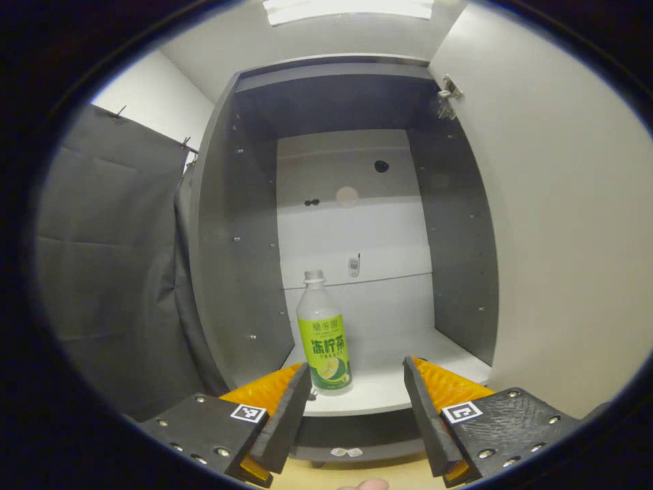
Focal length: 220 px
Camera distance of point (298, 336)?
51 centimetres.
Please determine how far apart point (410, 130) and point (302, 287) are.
55 centimetres.
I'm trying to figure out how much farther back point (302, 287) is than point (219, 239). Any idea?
25 centimetres.
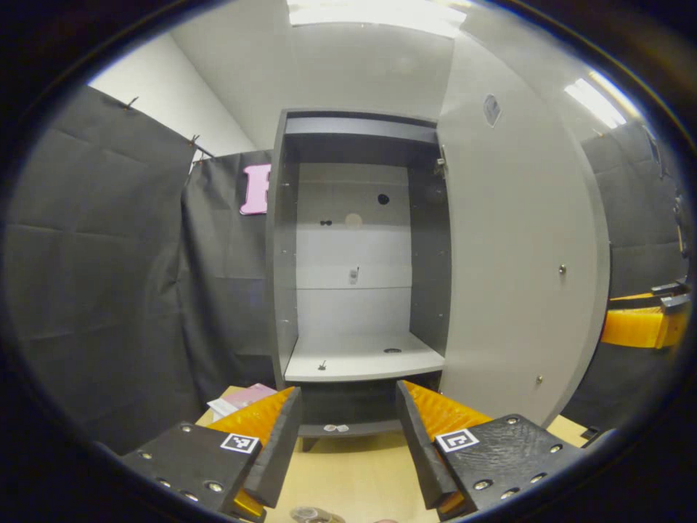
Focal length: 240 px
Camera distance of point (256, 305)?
97 centimetres.
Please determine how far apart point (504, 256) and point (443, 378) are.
34 centimetres.
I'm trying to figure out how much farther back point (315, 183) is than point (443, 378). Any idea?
28 centimetres.
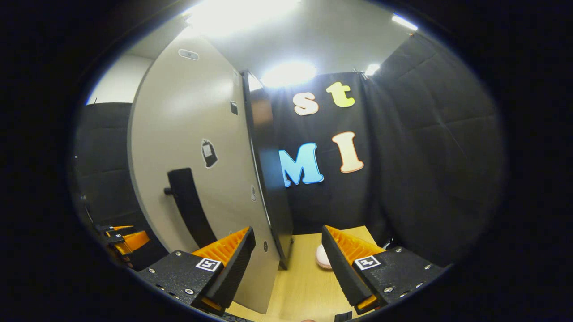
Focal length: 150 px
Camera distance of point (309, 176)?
91 centimetres.
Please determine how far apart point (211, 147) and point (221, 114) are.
10 centimetres.
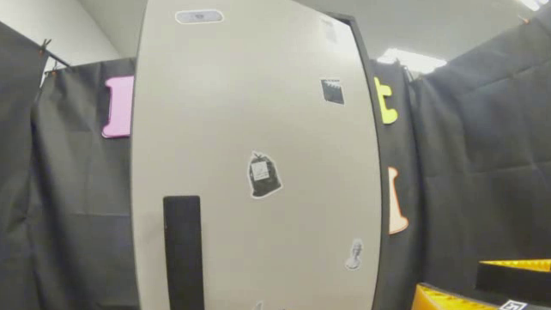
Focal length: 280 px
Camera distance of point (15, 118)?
71 centimetres.
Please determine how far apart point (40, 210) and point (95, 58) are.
175 centimetres.
